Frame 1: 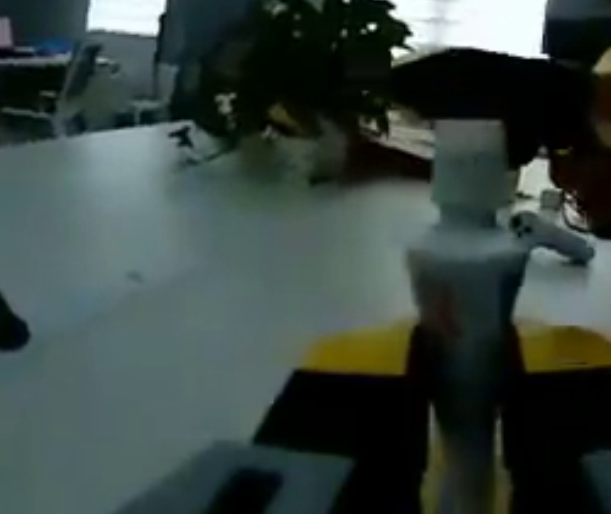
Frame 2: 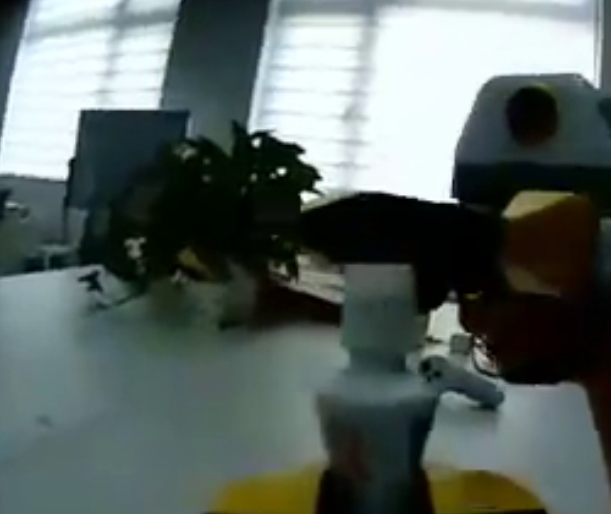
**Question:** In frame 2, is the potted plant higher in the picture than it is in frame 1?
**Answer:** no

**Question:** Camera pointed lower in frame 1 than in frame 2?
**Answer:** yes

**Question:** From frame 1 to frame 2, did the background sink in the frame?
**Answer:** yes

